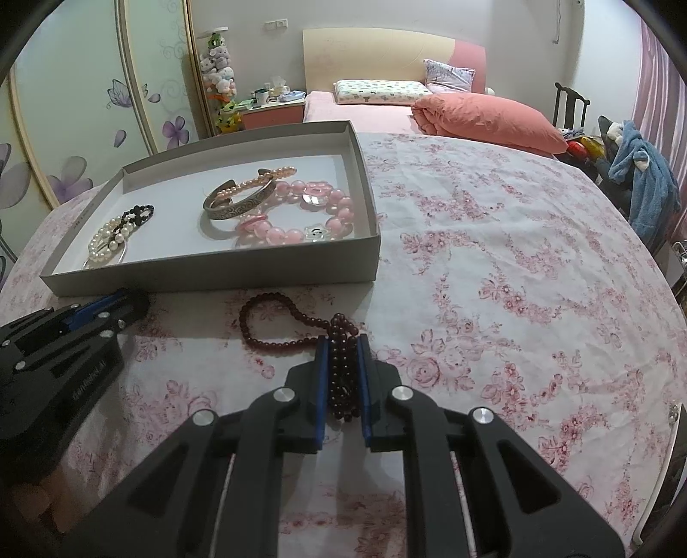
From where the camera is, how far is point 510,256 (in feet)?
0.551

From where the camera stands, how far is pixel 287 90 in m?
1.584

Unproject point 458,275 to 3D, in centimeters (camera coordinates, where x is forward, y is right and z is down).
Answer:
(15.7, 7.4, -0.3)

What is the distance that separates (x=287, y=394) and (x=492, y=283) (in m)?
0.143

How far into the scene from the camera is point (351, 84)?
1.462 meters

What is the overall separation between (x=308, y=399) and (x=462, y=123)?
1.121m

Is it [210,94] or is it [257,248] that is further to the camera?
[210,94]

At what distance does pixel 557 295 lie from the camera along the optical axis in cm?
14.3

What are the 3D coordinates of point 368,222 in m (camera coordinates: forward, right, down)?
(0.162, 0.016, -0.036)

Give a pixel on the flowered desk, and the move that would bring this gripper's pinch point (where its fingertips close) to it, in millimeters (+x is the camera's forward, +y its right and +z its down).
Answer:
[494,301], offset (14, 93, -24)

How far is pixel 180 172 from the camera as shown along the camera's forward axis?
266 millimetres

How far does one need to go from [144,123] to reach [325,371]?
1705mm

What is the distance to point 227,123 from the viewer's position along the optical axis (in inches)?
64.36

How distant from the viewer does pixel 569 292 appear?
14.4 cm

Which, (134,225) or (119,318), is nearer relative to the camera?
(119,318)

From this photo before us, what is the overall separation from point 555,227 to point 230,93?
216.3 cm

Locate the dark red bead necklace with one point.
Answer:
(301, 329)

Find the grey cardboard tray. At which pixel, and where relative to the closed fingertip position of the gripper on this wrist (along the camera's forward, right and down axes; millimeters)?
(206, 275), offset (10, -80, -39)

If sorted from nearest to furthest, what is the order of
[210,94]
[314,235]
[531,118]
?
1. [314,235]
2. [531,118]
3. [210,94]

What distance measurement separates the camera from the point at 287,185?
0.206 meters
